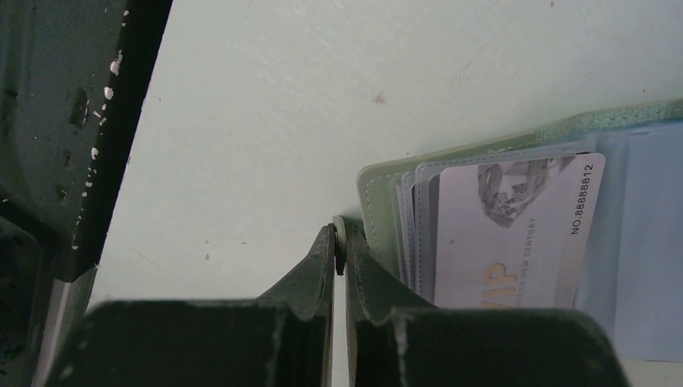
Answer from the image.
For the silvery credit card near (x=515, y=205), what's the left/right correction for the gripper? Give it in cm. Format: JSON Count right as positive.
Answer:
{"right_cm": 5.7}
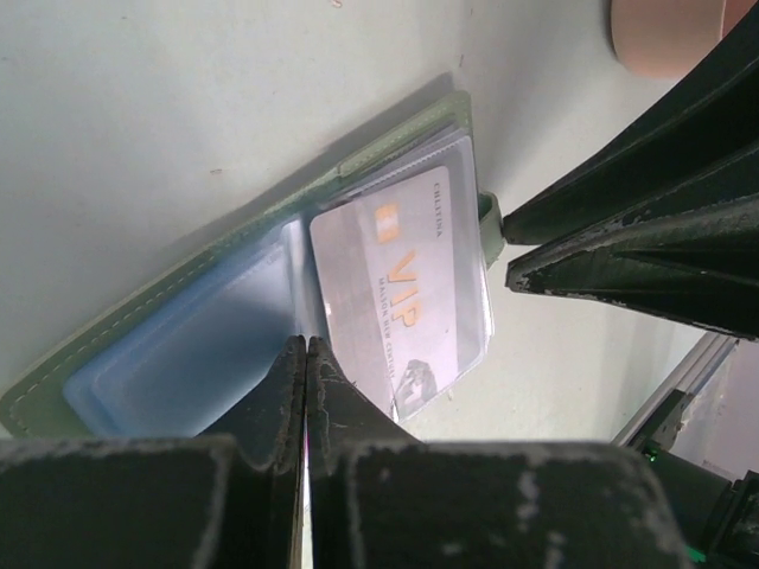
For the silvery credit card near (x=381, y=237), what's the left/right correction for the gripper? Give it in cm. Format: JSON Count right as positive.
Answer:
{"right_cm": 2.2}
